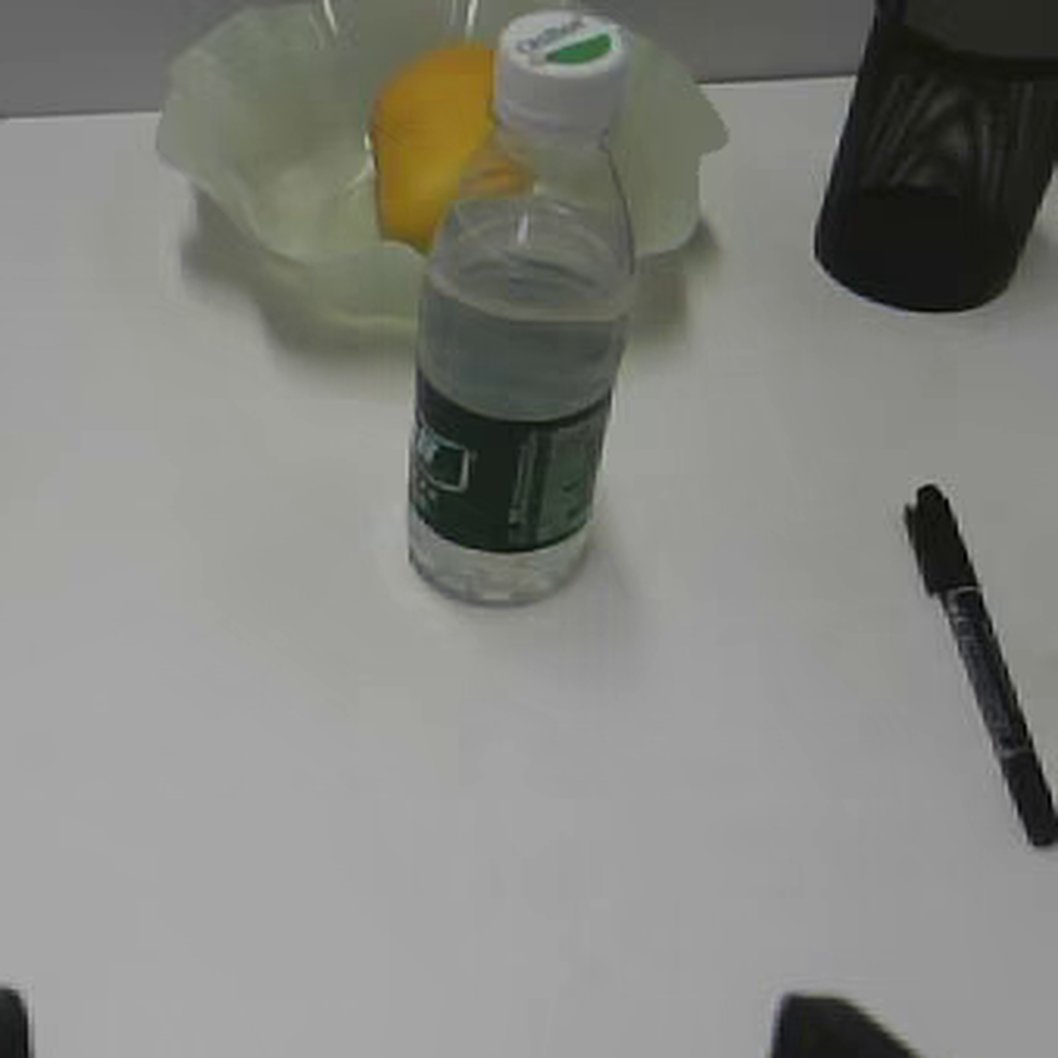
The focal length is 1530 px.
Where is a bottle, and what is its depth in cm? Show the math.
Location: (529, 282)
Edge pixels: (422, 291), (626, 323)
Span in pixels = √((626 − 422)² + (323 − 291)²) = 206 px
Actual span ≈ 5.6 cm
Depth = focal length × actual span ÷ span in pixels = 1530 × 5.6 ÷ 206 = 41.6 cm
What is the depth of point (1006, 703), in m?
0.458
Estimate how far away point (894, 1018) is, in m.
0.397
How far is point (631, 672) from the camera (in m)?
0.473
